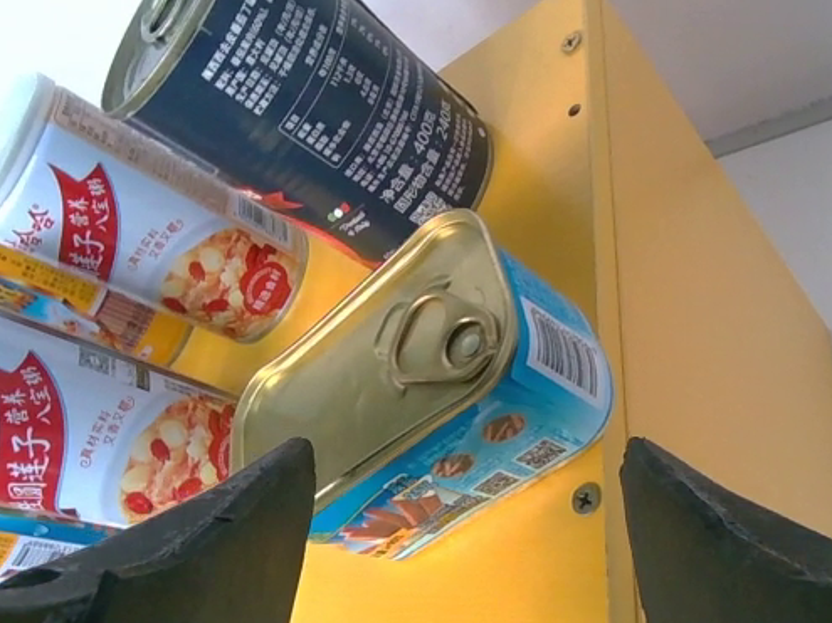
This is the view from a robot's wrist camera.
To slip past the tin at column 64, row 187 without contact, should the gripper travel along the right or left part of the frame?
right
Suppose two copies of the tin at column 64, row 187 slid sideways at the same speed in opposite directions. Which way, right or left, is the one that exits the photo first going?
left
